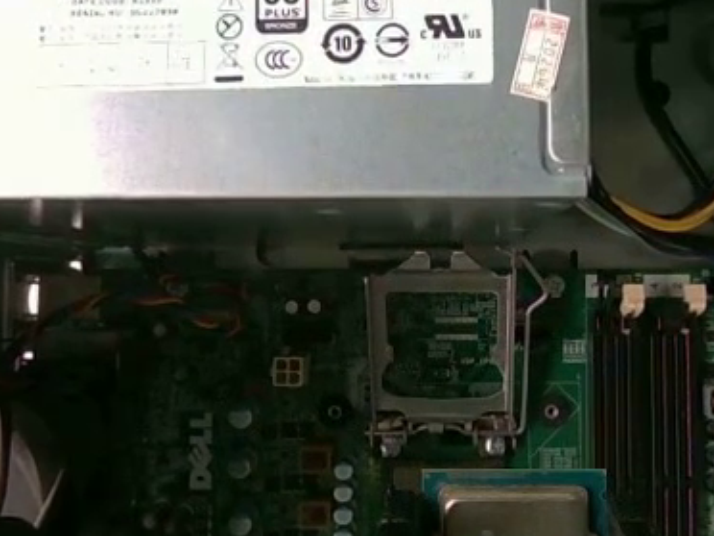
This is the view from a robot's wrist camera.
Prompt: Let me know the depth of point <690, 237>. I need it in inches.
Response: 9.7 in

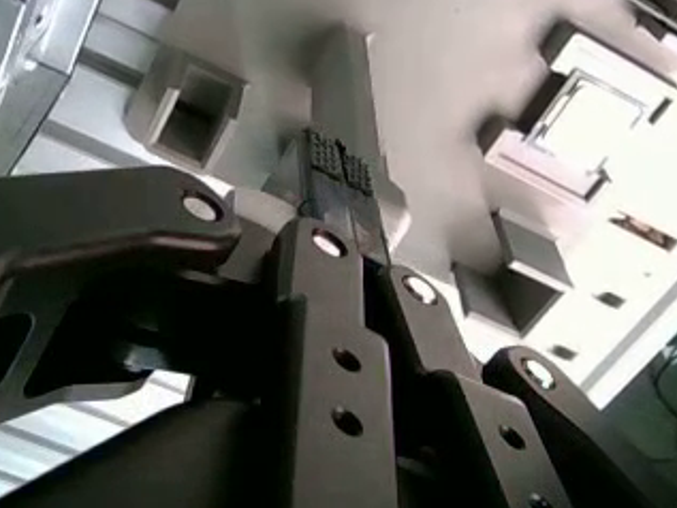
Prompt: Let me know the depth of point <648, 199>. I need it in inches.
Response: 16.2 in

